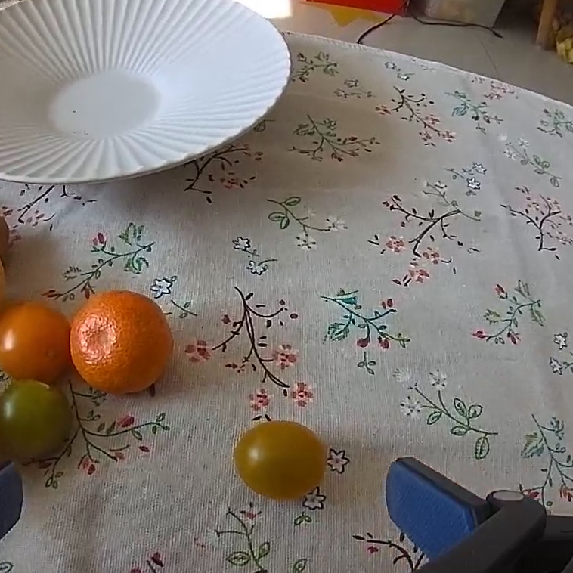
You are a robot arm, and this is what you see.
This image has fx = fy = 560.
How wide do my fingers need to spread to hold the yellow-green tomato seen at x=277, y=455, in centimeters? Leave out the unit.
3
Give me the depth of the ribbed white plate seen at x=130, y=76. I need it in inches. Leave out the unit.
13
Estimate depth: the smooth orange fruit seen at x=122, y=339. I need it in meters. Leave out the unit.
0.19
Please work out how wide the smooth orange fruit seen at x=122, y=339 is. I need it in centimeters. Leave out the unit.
4
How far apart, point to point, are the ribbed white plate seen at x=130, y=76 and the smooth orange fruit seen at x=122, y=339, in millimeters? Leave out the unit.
204
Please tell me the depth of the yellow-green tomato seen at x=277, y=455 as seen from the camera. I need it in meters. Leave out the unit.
0.18
